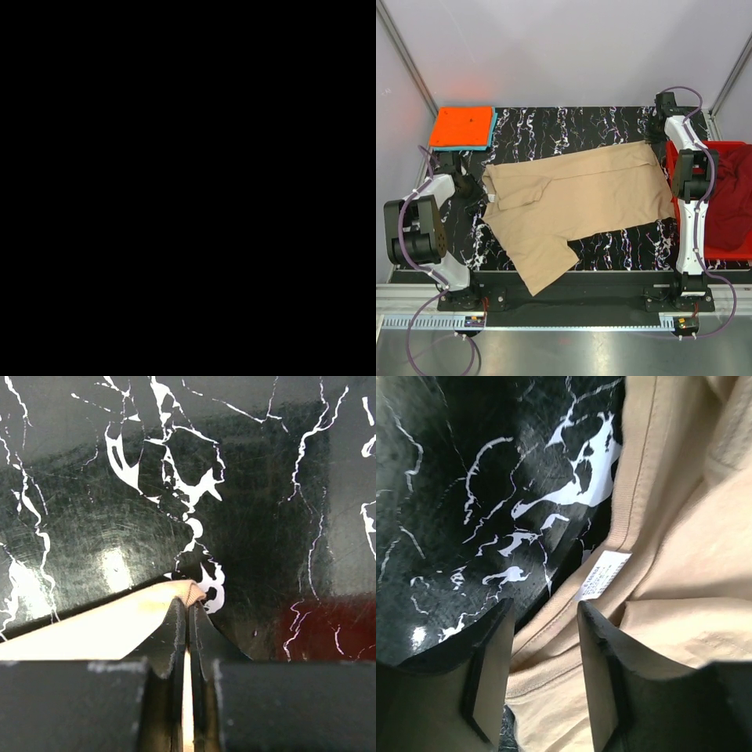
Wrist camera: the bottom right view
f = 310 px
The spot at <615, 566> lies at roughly 6.1 inches from the camera.
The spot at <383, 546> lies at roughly 4.9 inches from the camera.
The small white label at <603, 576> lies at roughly 6.2 inches from the camera.
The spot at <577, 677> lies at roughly 7.6 inches from the camera.
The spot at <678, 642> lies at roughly 8.1 inches from the camera.
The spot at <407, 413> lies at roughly 4.0 inches from the camera.
